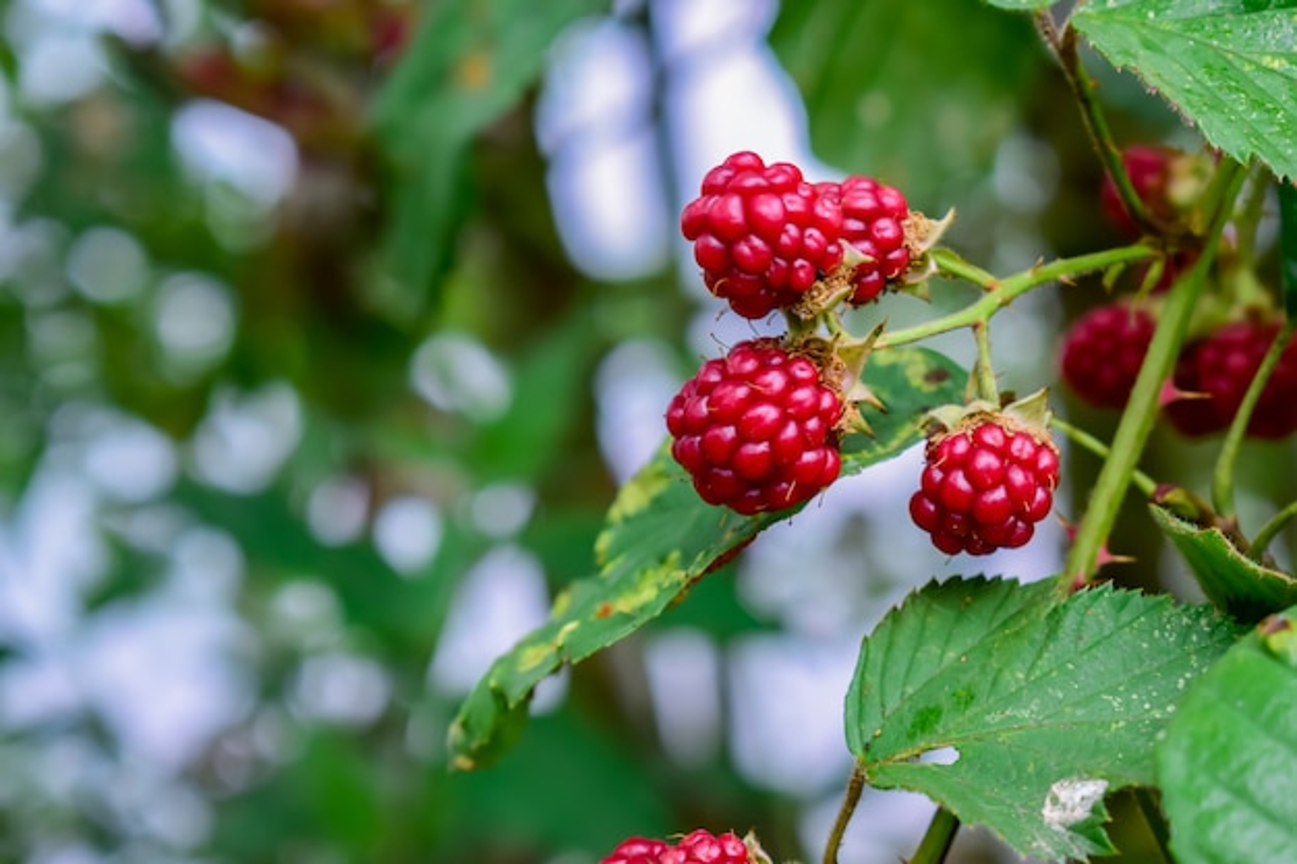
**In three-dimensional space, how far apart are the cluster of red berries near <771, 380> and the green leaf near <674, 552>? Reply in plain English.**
My estimate is 1.1 in.

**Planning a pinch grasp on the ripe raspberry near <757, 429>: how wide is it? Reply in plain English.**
Roughly 0.7 in.

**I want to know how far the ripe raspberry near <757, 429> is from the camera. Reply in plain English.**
8.3 in, roughly.

